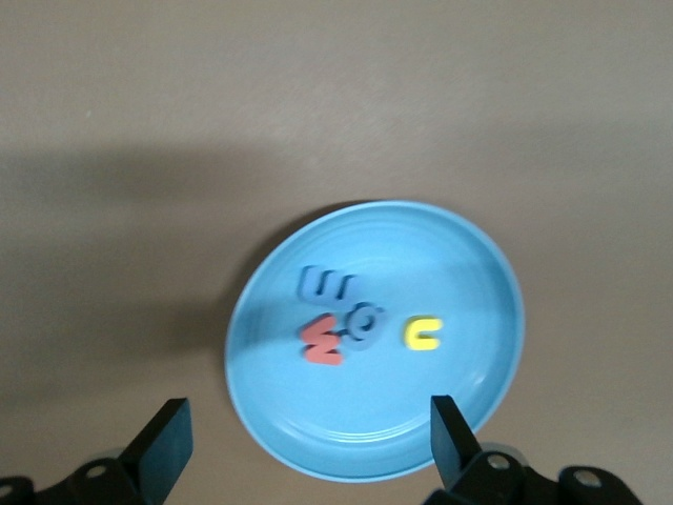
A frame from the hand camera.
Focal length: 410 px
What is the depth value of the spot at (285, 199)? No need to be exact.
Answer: 10in
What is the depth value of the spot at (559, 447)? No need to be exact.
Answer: 14in
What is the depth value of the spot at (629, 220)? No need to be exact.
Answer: 12in
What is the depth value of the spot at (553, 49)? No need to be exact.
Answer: 10in
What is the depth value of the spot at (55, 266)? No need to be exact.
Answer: 9in
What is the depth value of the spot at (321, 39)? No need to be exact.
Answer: 9in
